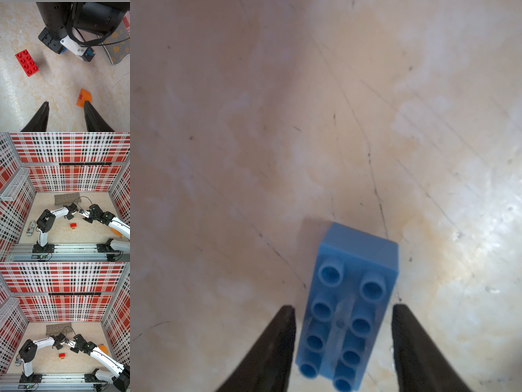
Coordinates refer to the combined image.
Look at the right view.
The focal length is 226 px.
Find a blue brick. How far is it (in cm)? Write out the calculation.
Pixel: (347, 304)
Endpoints: (320, 375), (367, 233)
Size in the image = sqrt((367 - 320)^2 + (375 - 233)^2) = 150 px
True size: about 6.2 cm
Depth = focal length * true size / size in the image = 226 * 6.2 / 150 = 9.3 cm
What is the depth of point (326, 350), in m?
0.095
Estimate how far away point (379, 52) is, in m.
0.082
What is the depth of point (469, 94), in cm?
7.9
